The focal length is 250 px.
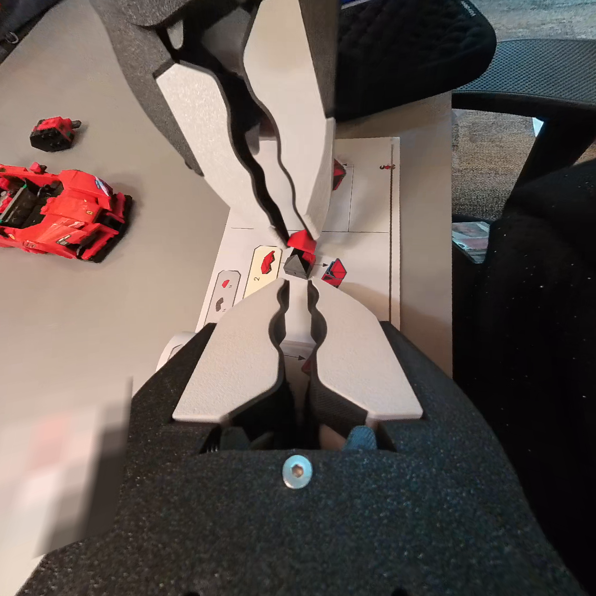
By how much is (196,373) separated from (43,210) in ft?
0.711

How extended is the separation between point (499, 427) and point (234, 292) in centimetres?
17.1

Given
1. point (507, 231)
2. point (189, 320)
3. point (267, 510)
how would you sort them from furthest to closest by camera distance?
1. point (507, 231)
2. point (189, 320)
3. point (267, 510)

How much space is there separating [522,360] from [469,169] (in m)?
1.174

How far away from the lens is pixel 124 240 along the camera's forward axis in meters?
0.201

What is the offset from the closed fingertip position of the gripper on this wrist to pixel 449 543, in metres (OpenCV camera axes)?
(0.025, 0.049, -0.103)

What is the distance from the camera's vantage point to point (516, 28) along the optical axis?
4.061 ft

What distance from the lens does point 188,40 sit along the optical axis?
10.2 cm

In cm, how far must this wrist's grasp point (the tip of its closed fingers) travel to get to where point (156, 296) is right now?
10.7

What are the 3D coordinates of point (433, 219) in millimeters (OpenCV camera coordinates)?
(92, -53, 169)

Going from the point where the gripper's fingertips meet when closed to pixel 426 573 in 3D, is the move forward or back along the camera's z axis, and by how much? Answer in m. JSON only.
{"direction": "back", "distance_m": 0.106}

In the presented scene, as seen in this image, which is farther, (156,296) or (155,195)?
(155,195)

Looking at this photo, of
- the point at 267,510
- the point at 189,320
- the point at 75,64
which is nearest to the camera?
the point at 267,510

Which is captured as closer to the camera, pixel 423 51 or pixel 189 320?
pixel 189 320

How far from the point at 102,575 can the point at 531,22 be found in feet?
7.188

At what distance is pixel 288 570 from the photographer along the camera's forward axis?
39 millimetres

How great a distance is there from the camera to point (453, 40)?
0.201m

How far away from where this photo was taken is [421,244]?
0.165 meters

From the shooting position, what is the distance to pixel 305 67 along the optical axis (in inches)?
3.76

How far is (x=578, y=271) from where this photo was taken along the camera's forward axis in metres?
0.155

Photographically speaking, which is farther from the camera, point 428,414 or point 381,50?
point 381,50

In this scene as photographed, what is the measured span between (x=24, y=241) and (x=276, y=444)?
22.3 cm

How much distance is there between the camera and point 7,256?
0.695 ft

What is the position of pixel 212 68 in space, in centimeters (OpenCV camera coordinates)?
(-3.9, -10.5, 11.5)

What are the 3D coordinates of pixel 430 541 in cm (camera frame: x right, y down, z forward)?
(2.2, 4.0, 4.1)

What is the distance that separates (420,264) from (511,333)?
6.8 centimetres

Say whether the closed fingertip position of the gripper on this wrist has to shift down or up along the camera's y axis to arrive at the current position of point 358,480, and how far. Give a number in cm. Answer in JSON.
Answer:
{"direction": "down", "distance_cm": 4.4}
